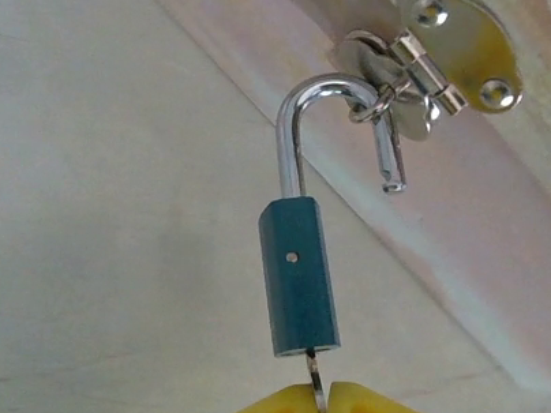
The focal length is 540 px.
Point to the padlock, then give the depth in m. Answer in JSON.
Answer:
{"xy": [298, 276], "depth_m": 0.086}

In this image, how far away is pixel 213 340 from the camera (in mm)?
136

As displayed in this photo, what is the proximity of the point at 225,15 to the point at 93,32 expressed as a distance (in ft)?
0.112

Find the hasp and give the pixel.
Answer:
(456, 41)

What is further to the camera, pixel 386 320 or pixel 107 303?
pixel 386 320

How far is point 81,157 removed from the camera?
12.9 centimetres

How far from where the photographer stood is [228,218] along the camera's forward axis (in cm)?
14.0

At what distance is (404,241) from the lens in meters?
0.158

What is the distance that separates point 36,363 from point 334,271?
77 millimetres

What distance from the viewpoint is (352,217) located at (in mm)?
154

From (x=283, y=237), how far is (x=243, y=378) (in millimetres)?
63

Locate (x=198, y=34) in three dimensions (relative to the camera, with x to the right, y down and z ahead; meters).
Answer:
(-0.020, -0.045, 0.142)

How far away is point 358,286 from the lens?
15.2 cm

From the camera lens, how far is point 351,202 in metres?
0.153

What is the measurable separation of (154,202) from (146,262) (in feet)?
0.048

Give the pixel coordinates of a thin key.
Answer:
(317, 378)

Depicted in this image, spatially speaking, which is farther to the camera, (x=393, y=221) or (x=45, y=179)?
(x=393, y=221)

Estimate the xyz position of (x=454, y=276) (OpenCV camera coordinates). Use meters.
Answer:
(0.056, 0.022, 0.164)

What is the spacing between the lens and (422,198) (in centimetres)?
15.9
